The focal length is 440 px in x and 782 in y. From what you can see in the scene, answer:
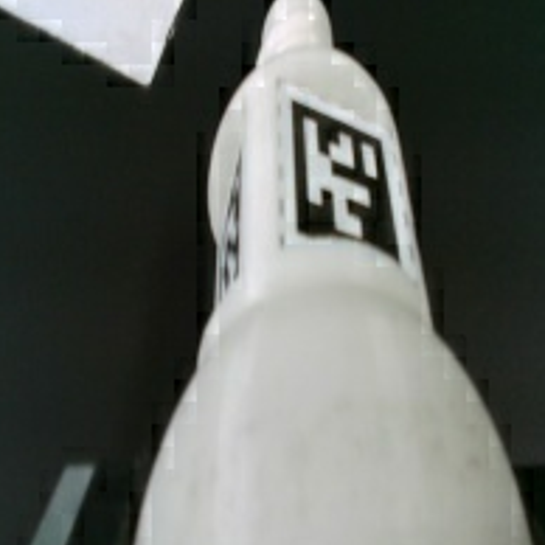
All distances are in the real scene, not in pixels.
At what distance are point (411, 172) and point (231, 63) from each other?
6.3 cm

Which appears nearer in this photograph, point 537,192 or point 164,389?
point 164,389

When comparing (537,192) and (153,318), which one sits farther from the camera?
(537,192)

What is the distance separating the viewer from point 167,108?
5.57 inches

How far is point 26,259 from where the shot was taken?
0.400 feet

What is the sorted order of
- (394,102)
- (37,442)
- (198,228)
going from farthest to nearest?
(394,102) > (198,228) > (37,442)

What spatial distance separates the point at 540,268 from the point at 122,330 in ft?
0.404

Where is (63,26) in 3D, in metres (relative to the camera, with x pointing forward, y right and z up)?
(0.148, -0.068, 0.045)

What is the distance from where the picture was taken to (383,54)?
0.157 m

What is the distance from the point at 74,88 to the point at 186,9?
0.040 m

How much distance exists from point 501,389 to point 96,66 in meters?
0.133

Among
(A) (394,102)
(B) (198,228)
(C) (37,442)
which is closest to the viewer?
(C) (37,442)

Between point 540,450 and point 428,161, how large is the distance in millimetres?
58

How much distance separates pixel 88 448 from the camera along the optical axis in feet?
0.355

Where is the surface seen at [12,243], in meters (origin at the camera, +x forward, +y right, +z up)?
(0.123, -0.070, 0.005)

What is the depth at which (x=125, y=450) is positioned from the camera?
10.8 cm

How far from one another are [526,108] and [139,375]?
13.8 cm

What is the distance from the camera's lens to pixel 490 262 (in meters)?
0.133

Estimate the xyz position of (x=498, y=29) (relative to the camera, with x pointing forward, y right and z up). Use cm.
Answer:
(16.5, 8.6, 5.2)

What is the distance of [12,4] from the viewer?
0.149m

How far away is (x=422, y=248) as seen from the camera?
133 mm

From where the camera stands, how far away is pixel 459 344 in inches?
4.88
